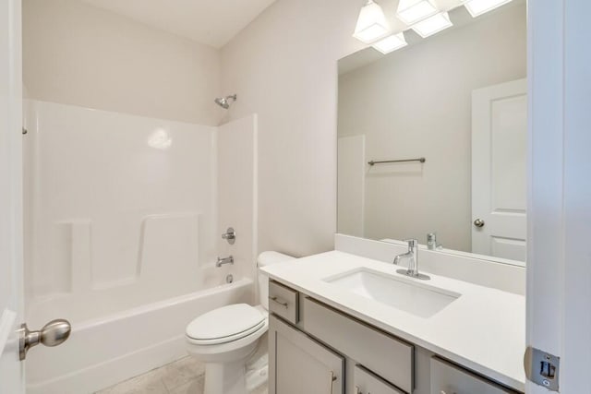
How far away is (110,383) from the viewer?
63.2 inches

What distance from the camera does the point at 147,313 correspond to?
1.70 m

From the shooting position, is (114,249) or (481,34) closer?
(481,34)

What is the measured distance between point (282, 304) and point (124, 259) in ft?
5.62

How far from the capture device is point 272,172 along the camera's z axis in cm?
204

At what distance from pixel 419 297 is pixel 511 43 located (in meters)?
1.03

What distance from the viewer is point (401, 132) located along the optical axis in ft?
4.38

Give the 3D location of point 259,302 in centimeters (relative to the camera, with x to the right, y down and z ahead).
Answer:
(-28, 81, 203)

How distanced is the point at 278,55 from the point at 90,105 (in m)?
1.53

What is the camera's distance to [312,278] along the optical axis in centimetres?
112

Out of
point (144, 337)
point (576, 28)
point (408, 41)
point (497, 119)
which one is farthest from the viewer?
point (144, 337)

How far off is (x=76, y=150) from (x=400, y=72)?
2297 mm

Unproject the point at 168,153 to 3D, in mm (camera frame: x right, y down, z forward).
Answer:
(-1164, -398, 2420)

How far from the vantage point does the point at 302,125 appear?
5.85 feet

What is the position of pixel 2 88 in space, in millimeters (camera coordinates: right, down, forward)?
(-460, -171, 414)

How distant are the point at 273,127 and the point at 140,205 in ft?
4.39

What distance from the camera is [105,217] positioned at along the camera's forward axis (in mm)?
2107

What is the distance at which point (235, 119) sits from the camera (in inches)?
98.4

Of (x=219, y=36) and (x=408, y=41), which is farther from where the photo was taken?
(x=219, y=36)

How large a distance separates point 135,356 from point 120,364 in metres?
0.08

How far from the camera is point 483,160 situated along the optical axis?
1068 millimetres

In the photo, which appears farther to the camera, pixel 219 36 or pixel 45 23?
pixel 219 36

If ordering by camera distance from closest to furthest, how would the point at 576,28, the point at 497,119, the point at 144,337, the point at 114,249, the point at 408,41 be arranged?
the point at 576,28
the point at 497,119
the point at 408,41
the point at 144,337
the point at 114,249
